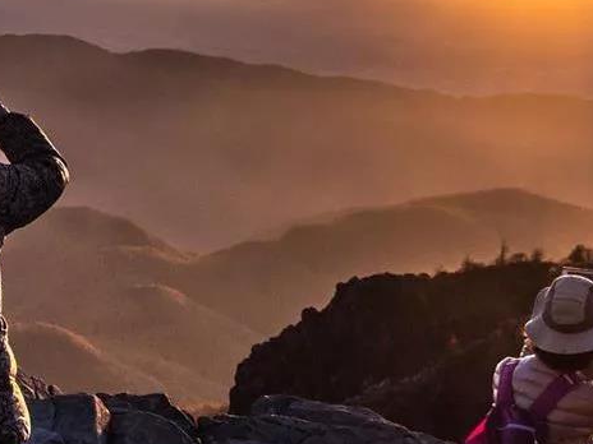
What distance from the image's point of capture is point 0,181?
14.7ft

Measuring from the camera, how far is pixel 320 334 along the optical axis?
87.9 feet

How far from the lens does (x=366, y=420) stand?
10.8 meters

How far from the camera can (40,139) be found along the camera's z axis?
4764mm

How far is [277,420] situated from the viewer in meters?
10.5

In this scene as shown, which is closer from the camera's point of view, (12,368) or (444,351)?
(12,368)

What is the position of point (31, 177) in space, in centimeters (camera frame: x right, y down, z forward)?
(-105, -18, 460)

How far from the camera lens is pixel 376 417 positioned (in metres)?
11.0

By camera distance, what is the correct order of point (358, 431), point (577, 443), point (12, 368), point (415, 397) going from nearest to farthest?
point (12, 368)
point (577, 443)
point (358, 431)
point (415, 397)

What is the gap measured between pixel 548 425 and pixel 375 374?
64.8 feet

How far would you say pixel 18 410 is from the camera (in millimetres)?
4731

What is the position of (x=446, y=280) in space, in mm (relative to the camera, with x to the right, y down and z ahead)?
(3515, 1353, 26959)

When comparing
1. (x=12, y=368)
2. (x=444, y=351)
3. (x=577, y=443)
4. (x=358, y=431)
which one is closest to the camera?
(x=12, y=368)

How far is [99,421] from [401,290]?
698 inches

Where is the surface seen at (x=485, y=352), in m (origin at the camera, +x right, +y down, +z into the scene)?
(3.25, 2.25, 19.93)

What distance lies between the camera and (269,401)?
11554 mm

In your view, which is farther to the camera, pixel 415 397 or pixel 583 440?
pixel 415 397

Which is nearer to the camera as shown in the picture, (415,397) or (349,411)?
(349,411)

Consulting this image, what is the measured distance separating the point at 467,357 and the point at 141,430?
36.5 ft

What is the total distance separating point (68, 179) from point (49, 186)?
3.5 inches

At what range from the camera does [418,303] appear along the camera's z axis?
26.3m

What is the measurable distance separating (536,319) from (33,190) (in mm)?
2434

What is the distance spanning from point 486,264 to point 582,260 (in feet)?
24.8
